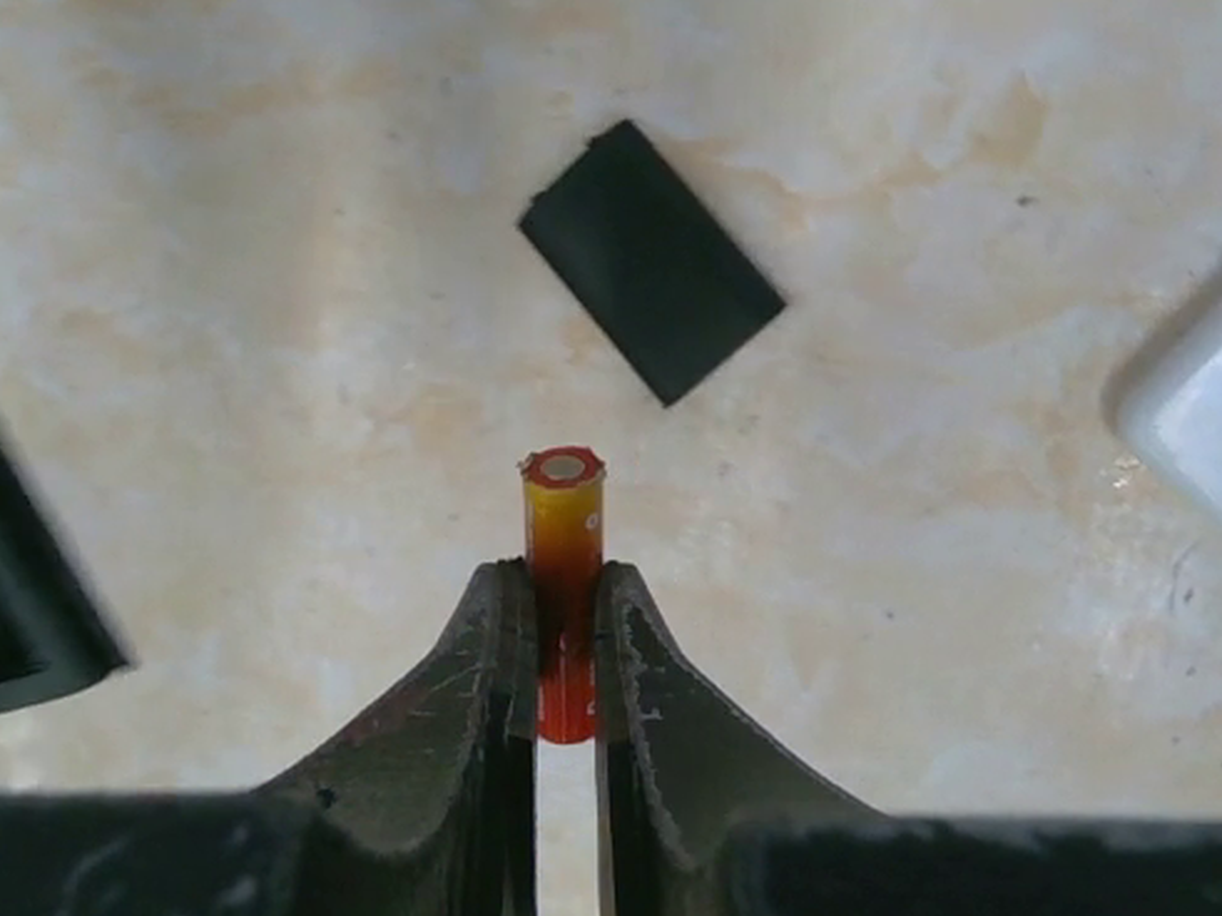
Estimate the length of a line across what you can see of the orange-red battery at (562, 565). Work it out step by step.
Real size ≈ 3.7 cm
Opposite edges: (562, 449), (562, 743)
Size in the image = 743 − 449 = 294 px
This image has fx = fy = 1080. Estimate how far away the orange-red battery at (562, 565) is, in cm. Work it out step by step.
Distance from the camera = focal length × real size ÷ size in the image = 1080 × 3.7 ÷ 294 = 13.6 cm
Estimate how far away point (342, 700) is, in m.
0.321
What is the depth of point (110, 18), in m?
0.300
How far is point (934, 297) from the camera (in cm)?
25.5
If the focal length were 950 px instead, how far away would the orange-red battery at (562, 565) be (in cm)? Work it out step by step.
Distance from the camera = focal length × real size ÷ size in the image = 950 × 3.7 ÷ 294 = 12.0 cm
